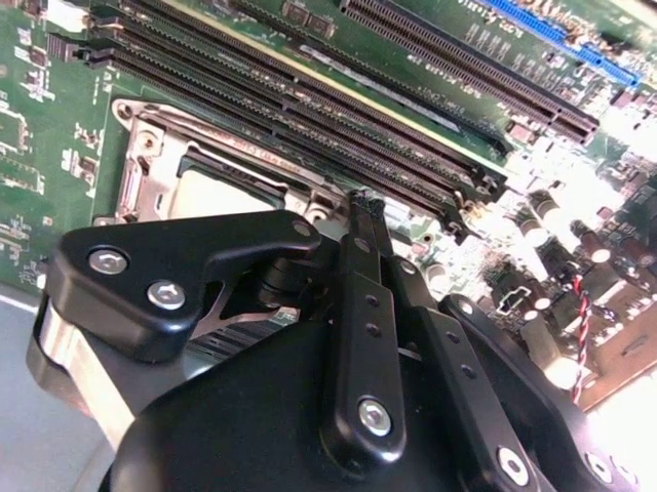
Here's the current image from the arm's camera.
Tell me which of the spot at [406, 34] and the green motherboard @ [30, 133] is more distant from the lens.
the green motherboard @ [30, 133]
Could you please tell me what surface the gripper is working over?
A green computer motherboard
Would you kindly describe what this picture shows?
A black robotic gripper with jointed fingers reaches over a green computer motherboard with a processor socket and long black slots.
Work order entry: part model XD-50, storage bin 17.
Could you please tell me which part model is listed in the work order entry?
The part model listed is XD-50.
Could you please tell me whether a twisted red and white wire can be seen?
Yes, there is a twisted red and white wire on the right side.
